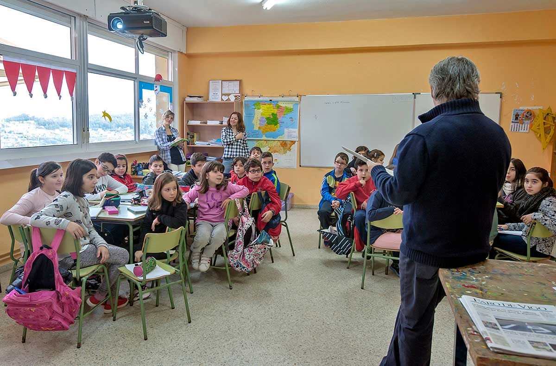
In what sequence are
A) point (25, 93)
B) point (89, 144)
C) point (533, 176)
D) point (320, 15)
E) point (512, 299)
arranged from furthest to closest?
point (320, 15) → point (89, 144) → point (25, 93) → point (533, 176) → point (512, 299)

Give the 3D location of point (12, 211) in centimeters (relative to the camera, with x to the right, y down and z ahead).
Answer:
(-180, 19, 268)

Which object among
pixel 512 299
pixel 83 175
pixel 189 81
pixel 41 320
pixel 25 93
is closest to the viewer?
pixel 512 299

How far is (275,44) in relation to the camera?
6.38 meters

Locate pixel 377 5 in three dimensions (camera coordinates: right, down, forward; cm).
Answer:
(134, -239, 529)

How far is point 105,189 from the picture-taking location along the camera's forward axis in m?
3.82

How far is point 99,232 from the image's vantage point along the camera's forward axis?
11.5 feet

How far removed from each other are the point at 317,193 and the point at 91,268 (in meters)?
4.60

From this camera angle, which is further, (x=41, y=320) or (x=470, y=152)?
(x=41, y=320)

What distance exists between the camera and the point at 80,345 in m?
2.41

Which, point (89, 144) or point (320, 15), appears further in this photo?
point (320, 15)

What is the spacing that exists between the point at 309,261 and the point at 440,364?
193 centimetres

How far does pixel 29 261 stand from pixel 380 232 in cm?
258

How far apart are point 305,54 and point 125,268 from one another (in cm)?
494

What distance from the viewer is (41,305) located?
85.0 inches

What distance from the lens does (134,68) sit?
577 centimetres

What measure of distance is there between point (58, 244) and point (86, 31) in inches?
129

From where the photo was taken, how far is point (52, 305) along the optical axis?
2.18 meters

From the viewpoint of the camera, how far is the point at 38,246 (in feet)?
7.77

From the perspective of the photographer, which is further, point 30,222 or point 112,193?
point 112,193

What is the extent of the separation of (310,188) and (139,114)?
299 centimetres

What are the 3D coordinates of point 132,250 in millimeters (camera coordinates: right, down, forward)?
(-1106, 515, 2986)

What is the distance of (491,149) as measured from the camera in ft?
4.66
